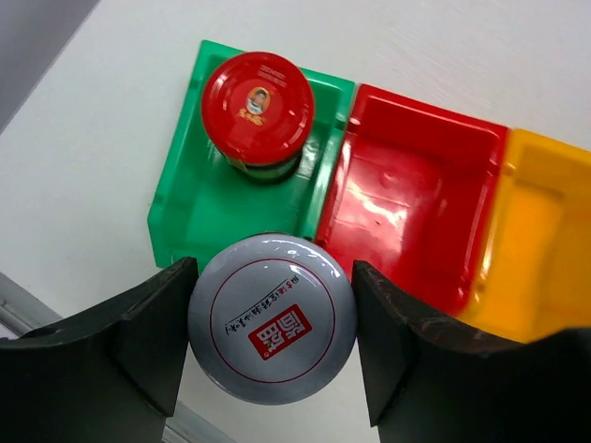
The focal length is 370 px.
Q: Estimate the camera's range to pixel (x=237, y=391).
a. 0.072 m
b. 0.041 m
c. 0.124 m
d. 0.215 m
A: c
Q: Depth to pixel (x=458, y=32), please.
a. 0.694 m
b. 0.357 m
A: b
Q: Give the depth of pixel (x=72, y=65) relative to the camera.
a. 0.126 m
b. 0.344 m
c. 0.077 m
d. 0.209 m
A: b
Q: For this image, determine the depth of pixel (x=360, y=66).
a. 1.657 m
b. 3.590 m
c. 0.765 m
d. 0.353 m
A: d
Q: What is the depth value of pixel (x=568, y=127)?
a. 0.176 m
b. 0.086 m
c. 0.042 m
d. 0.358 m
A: d
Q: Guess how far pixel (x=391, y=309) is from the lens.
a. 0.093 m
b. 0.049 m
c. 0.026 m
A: a
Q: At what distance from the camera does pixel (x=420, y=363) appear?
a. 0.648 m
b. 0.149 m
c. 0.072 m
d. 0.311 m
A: c
